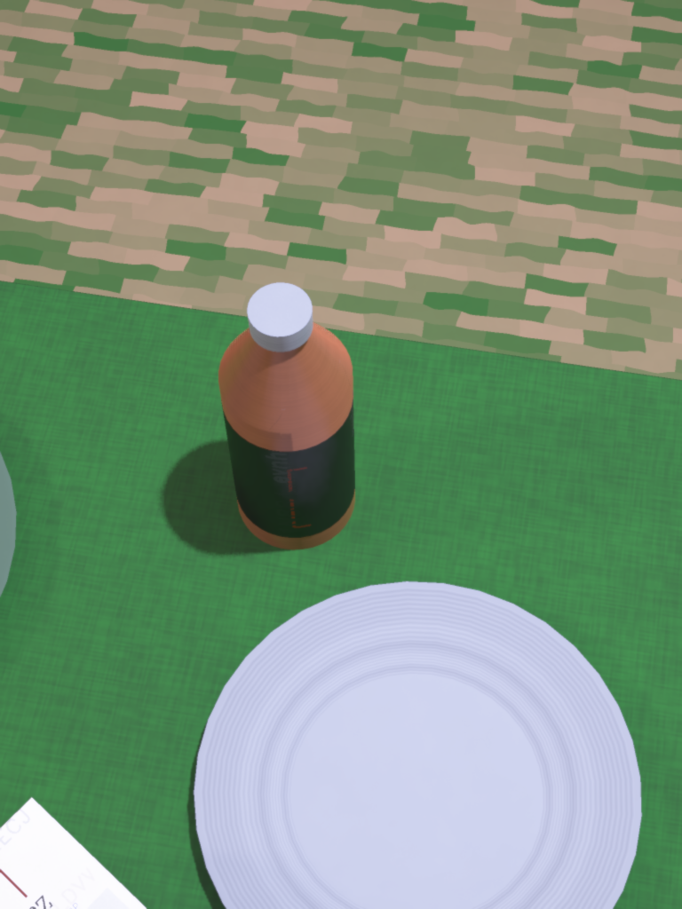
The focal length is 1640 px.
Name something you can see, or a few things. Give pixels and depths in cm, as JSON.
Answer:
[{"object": "plate", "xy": [416, 762], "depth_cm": 84.0}]

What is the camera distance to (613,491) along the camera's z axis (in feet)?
3.013

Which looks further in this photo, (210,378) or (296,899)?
(210,378)

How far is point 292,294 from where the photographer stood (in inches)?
29.95

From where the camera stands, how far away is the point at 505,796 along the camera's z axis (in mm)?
831

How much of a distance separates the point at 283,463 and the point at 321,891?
21.2 cm

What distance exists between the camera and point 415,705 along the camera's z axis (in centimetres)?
85.5

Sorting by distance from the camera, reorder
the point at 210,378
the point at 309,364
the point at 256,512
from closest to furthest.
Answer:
the point at 309,364 < the point at 256,512 < the point at 210,378

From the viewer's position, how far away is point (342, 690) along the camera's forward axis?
859mm

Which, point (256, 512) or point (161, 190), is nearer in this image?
point (256, 512)

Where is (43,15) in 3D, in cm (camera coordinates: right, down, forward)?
(-42.6, -62.9, 235.1)

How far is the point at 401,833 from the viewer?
0.822 m

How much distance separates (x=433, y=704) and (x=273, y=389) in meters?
0.196

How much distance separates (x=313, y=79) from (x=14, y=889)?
67.75 inches

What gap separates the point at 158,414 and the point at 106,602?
120 millimetres

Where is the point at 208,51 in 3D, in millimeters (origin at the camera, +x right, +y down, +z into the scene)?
(-187, -568, 2312)

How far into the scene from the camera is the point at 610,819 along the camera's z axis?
81.4 centimetres

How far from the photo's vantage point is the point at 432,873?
81.3cm
